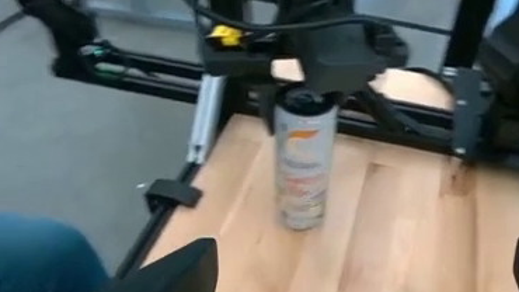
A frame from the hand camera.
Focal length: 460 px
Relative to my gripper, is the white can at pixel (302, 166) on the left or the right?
left

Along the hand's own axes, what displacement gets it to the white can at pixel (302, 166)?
left: 3.6 cm, down: 9.2 cm, forward: 32.0 cm

